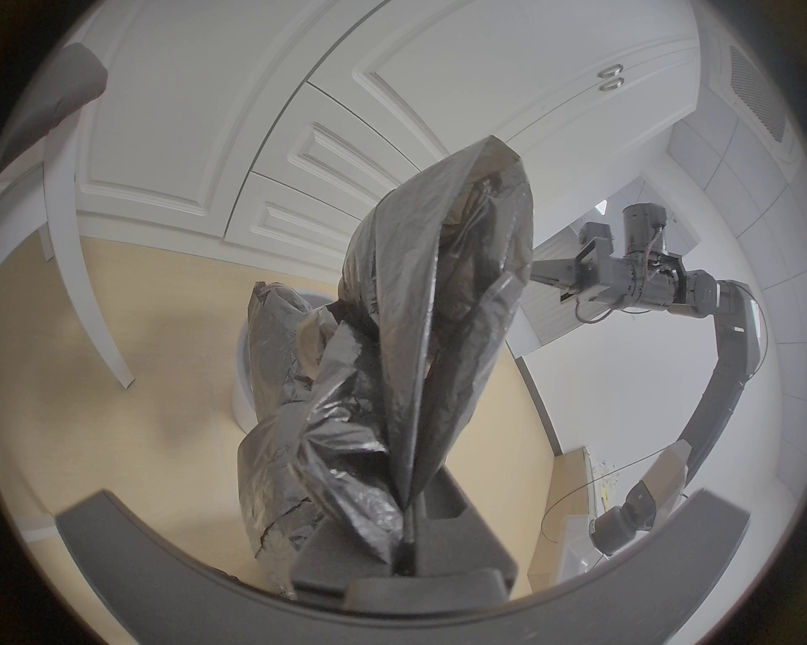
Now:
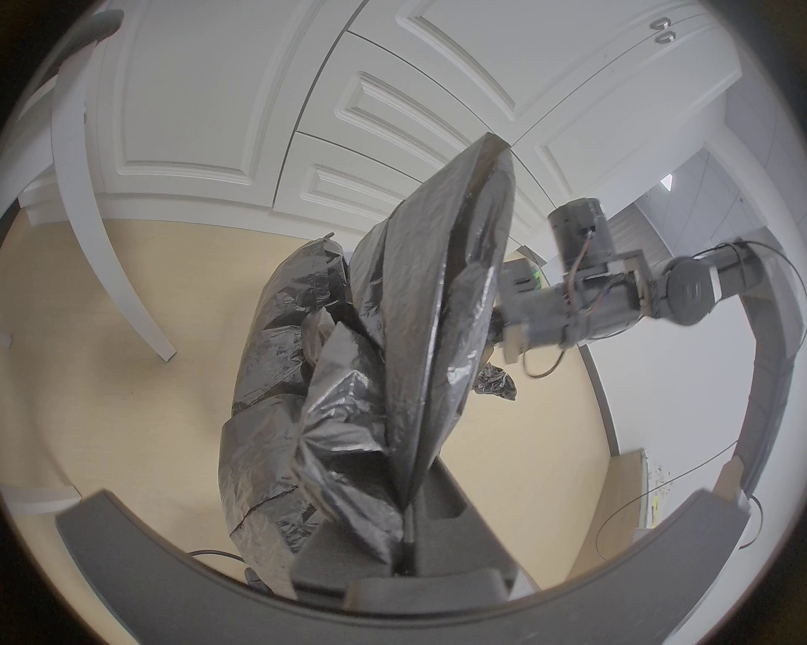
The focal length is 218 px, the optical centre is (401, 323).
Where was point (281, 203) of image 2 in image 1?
[232, 234]
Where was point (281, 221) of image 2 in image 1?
[231, 250]
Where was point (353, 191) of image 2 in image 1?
[300, 227]
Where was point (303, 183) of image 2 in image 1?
[253, 217]
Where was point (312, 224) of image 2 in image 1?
[259, 253]
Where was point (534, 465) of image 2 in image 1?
[476, 470]
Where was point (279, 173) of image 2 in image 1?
[232, 207]
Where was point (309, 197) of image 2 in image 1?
[259, 230]
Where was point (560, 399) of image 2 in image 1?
[497, 408]
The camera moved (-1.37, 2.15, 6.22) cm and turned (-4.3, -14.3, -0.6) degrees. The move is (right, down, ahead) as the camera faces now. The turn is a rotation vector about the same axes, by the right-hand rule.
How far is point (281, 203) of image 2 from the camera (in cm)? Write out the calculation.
In image 1: (232, 234)
Lens distortion: too large to triangulate
Depth by eye ≈ 39.4 cm
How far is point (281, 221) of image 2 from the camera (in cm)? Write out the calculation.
In image 1: (231, 250)
Lens distortion: too large to triangulate
Depth by eye ≈ 44.1 cm
